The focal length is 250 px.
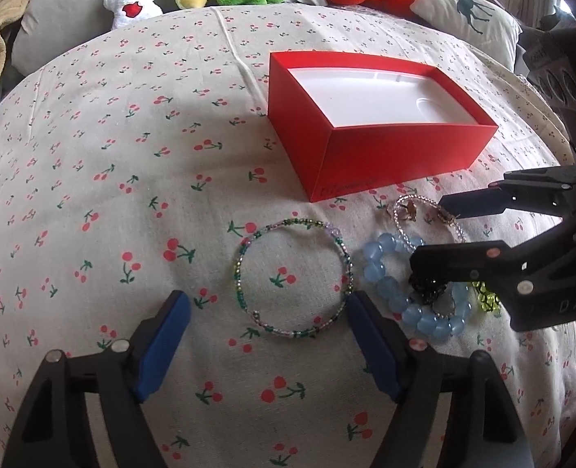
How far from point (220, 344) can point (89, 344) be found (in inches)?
2.75

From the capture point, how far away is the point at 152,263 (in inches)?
4.39

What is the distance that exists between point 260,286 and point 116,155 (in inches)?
5.64

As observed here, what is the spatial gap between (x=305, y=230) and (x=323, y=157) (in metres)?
0.040

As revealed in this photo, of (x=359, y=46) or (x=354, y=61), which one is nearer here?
(x=354, y=61)

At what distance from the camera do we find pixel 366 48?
294mm

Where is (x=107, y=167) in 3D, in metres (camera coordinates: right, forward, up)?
(-0.127, 0.141, 0.048)

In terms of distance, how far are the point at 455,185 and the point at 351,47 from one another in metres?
0.253

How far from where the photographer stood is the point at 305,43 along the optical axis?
26.1 centimetres

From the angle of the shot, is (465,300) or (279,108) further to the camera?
(279,108)

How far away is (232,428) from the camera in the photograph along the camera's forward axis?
0.267ft

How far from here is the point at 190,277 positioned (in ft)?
0.365

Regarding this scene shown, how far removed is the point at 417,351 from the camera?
69mm

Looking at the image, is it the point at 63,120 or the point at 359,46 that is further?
the point at 359,46

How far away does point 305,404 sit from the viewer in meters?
0.091

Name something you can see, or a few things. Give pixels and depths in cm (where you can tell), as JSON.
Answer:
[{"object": "cherry-print sheet", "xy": [114, 201], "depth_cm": 12.6}, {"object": "green seed-bead bracelet", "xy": [294, 277]}]

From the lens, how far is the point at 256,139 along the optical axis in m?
0.167

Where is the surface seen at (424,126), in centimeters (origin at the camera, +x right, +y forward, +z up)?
(7.9, 11.8, 6.0)
